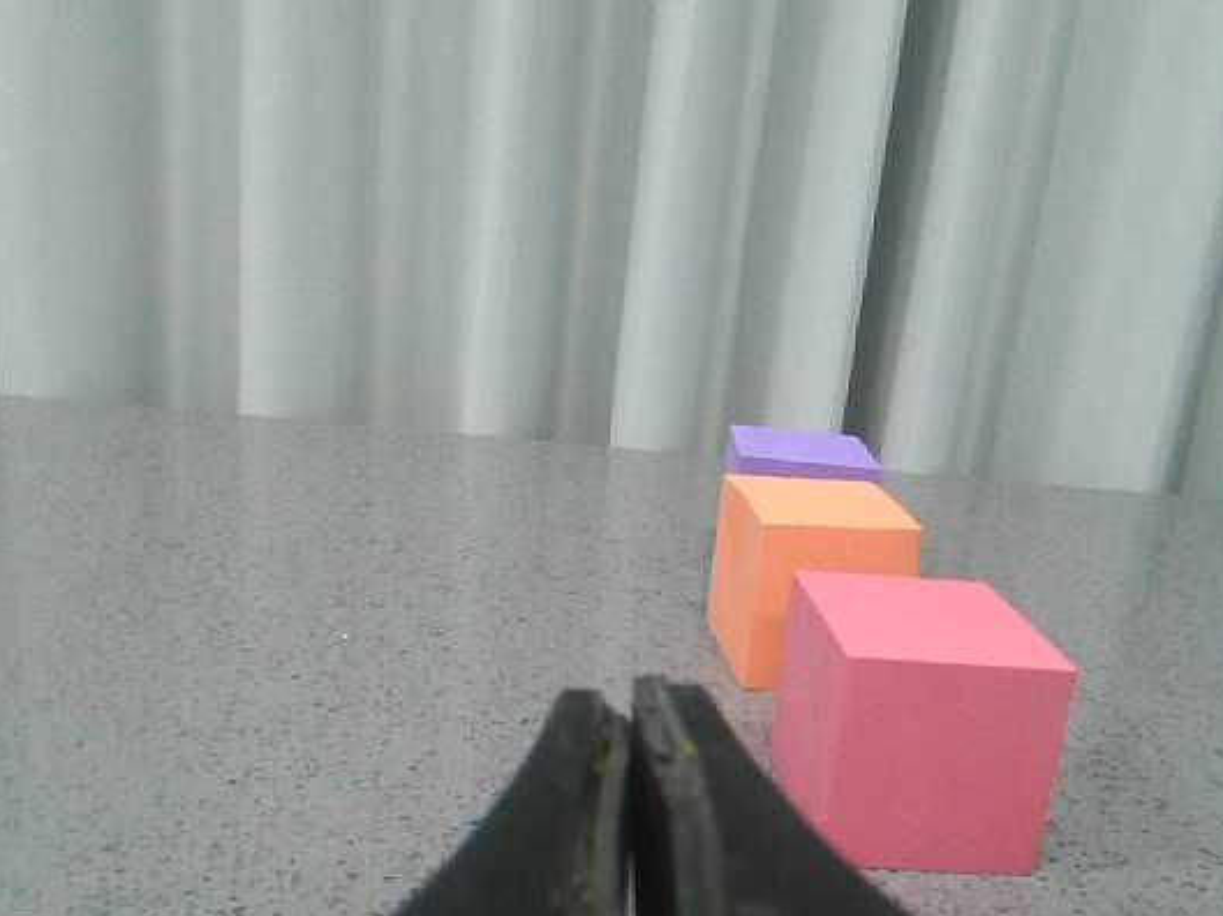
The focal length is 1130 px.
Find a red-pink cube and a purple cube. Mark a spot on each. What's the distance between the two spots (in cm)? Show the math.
Red-pink cube: at (925, 699), depth ≈ 28.5 cm
Purple cube: at (780, 452), depth ≈ 48.5 cm
Offset across the image ≈ 7.2 cm
Depth offset = 48.5 - 28.5 = 20.0 cm
Straight-line distance = √(offset across the image² + depth offset²) = √(7.2² + 20.0²) = 21.3 cm
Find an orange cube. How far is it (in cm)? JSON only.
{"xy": [780, 526], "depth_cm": 37.9}
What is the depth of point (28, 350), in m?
0.680
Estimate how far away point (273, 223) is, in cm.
66.9
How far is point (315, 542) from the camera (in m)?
0.495
